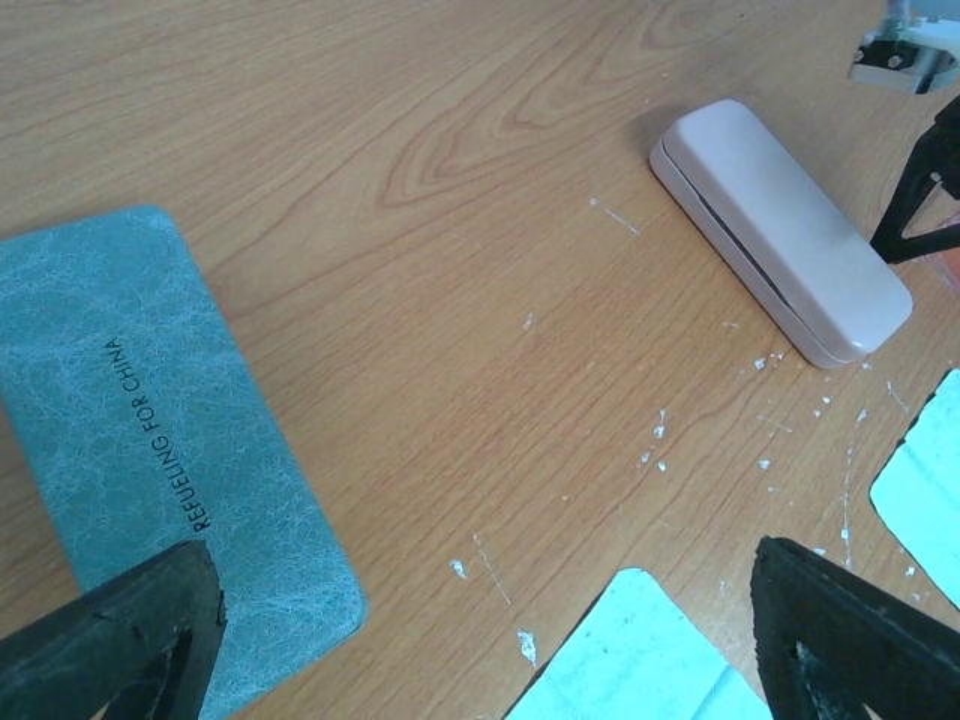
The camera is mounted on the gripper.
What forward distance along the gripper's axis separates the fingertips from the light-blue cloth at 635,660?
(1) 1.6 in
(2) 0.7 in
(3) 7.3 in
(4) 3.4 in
4
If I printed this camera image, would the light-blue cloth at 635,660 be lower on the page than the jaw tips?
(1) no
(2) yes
2
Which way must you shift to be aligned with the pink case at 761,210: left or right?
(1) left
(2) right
2
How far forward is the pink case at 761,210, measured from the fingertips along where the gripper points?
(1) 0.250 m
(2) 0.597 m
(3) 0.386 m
1
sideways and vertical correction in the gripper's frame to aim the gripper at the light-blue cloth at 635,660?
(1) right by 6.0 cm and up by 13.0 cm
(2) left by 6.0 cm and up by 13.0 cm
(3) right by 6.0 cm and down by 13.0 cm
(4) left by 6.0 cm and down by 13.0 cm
3
